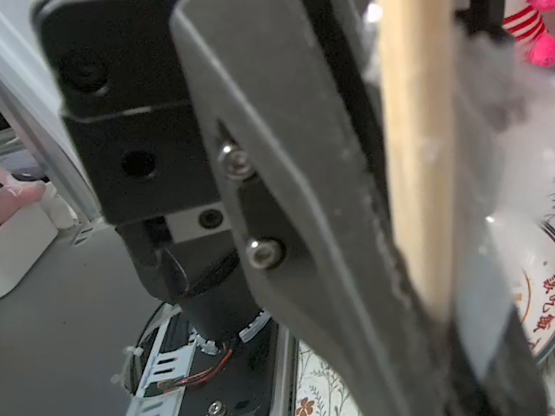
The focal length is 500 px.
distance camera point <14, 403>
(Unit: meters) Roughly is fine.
About 0.55 m.
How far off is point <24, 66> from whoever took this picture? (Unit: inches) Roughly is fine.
Roughly 14 in.
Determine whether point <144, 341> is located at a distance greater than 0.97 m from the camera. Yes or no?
no
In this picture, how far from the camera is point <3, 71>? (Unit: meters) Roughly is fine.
Close to 0.37 m.
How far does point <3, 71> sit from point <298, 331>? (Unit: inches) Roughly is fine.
They're about 13 in apart.
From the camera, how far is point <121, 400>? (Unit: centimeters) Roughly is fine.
Roughly 48 cm from the viewpoint.
